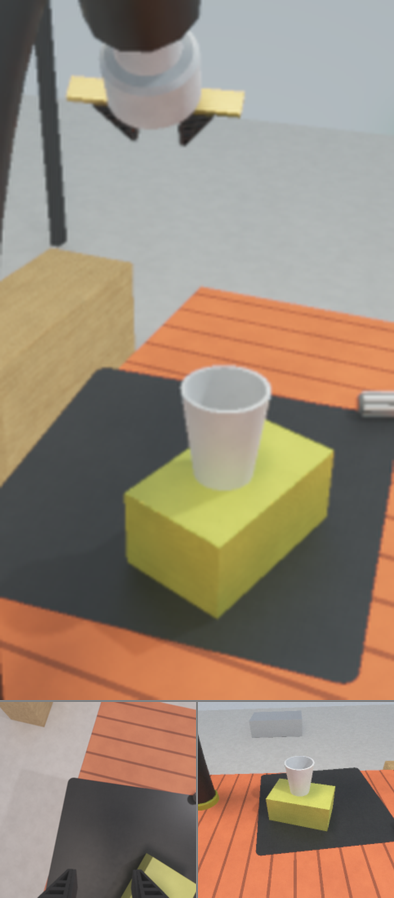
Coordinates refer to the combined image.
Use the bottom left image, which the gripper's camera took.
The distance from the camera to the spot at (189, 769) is 0.45 m.
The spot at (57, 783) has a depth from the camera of 1.31 m.
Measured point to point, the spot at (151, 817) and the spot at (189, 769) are 0.15 m apart.
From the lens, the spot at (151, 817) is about 0.44 m away.
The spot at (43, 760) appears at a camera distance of 1.35 m.
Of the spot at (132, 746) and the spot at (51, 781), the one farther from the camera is the spot at (51, 781).
